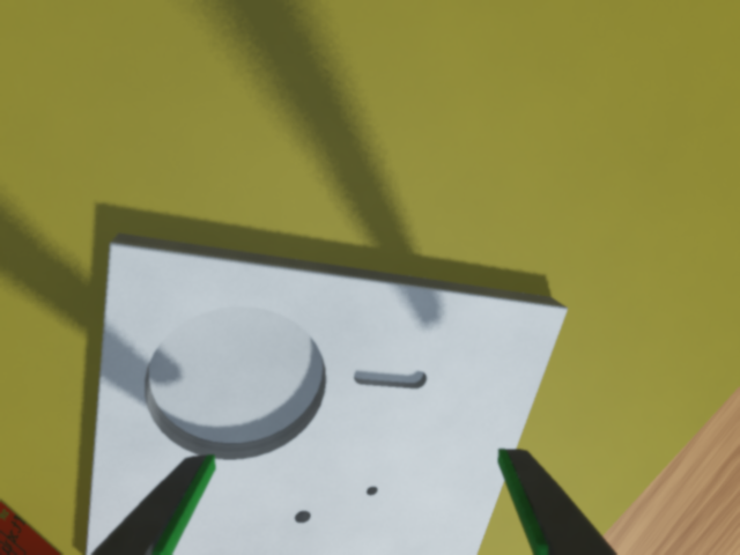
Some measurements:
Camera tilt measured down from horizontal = 66°
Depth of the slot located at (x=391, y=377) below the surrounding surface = 0.004 meters
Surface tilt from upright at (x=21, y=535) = 0°
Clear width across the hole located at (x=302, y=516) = 0.006 meters
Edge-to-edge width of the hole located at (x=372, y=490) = 0.004 meters
